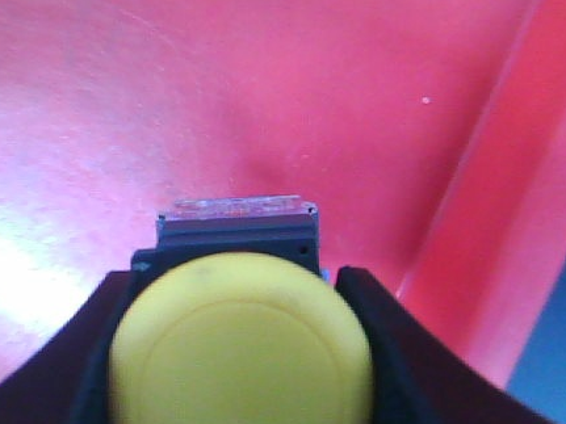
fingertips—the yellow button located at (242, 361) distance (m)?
0.029 m

